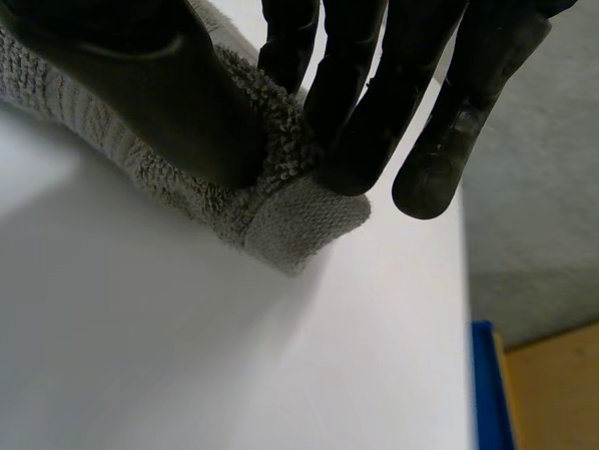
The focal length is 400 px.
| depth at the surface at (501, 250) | 76.8 cm |
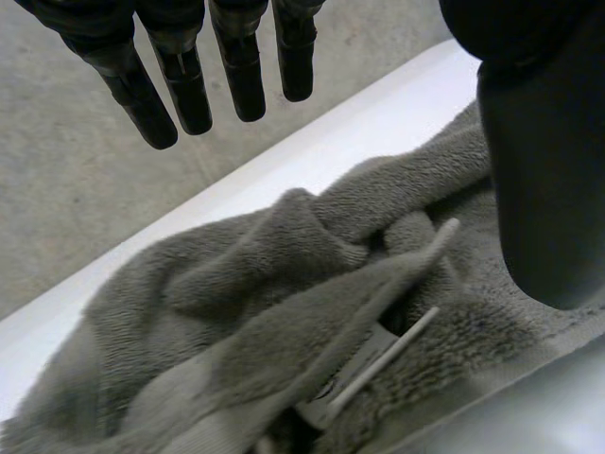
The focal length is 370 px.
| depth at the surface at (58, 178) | 59.0 cm |
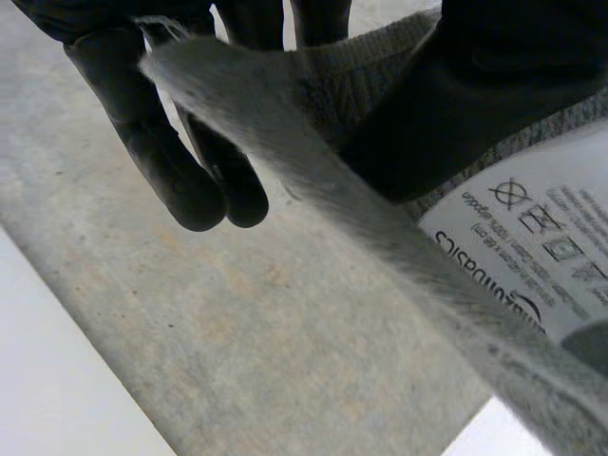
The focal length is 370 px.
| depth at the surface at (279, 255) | 68.7 cm |
